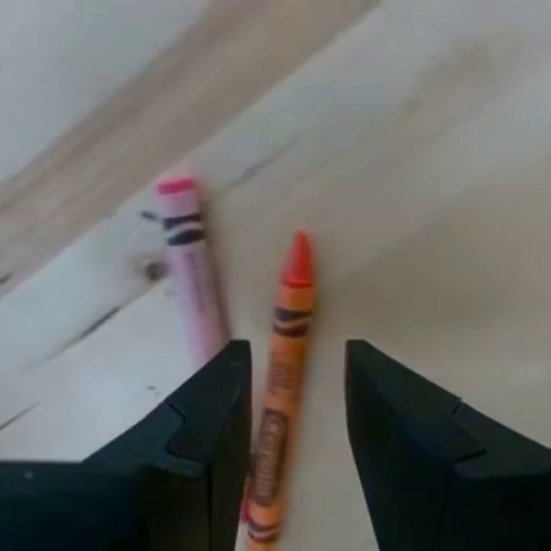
<question>Shift needed to aim at the pink crayon at (190, 262), excluding any forward motion?</question>
<answer>Left by 2.6 centimeters and up by 2.0 centimeters</answer>
<question>Distance and direction, both horizontal and vertical, from the gripper's aim to the orange crayon at (285, 368)?</question>
<answer>Left by 0.3 centimeters and down by 0.4 centimeters</answer>
<question>How far to go forward till I'm level with the pink crayon at (190, 262)?</question>
<answer>1.3 centimeters</answer>
<question>Tell me the distance from the viewpoint to the orange crayon at (285, 368).</question>
<answer>11.7 centimeters</answer>
